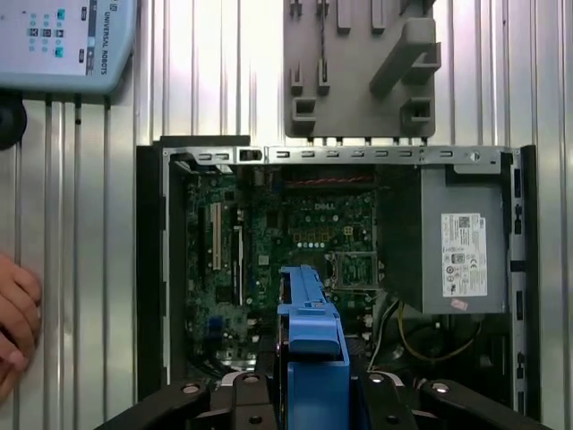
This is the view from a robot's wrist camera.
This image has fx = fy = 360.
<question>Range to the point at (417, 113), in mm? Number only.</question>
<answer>477</answer>
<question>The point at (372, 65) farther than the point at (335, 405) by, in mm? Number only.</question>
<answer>367</answer>
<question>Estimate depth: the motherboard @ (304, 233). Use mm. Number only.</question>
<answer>468</answer>
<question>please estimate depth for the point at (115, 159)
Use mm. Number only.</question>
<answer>484</answer>
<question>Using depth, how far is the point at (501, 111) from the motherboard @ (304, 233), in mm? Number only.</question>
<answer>331</answer>
